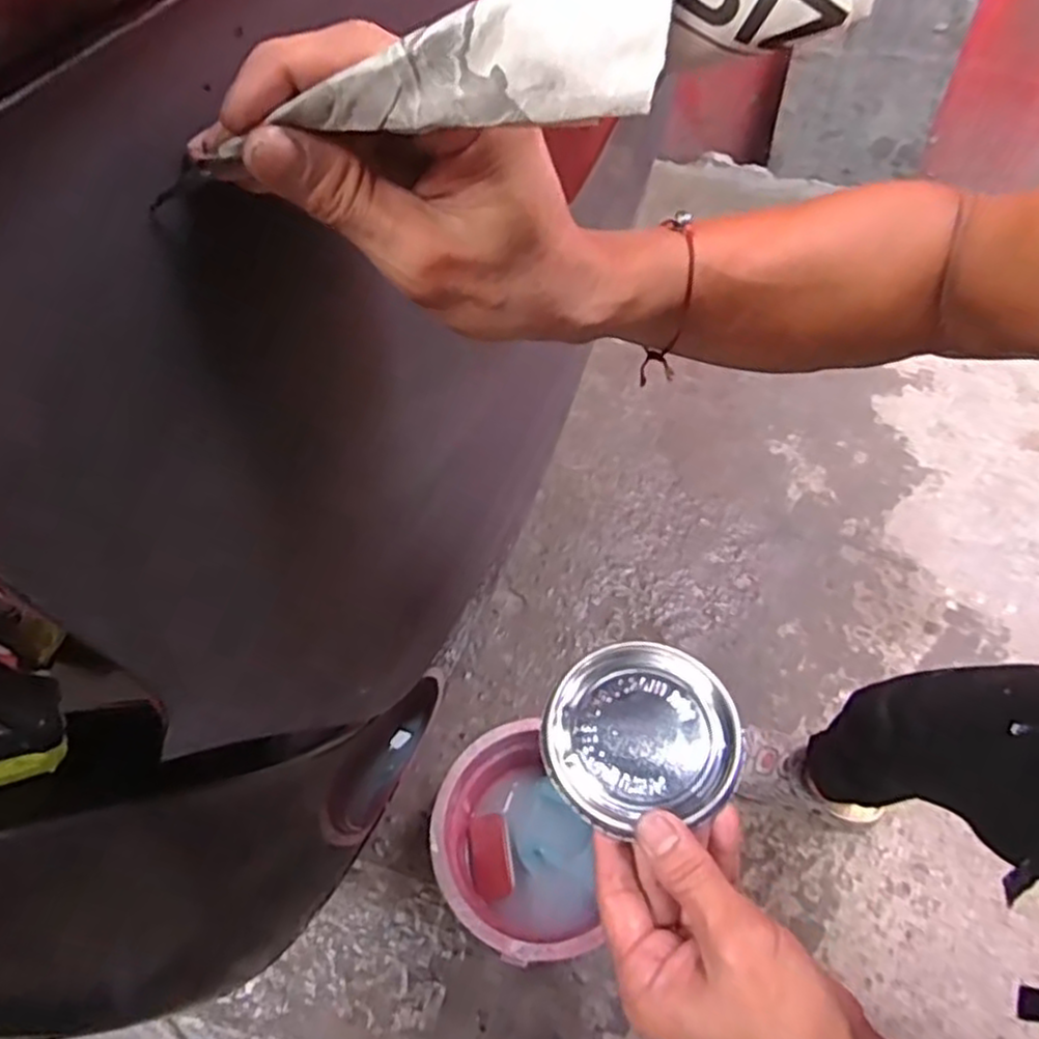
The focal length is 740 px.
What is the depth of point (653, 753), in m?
0.352
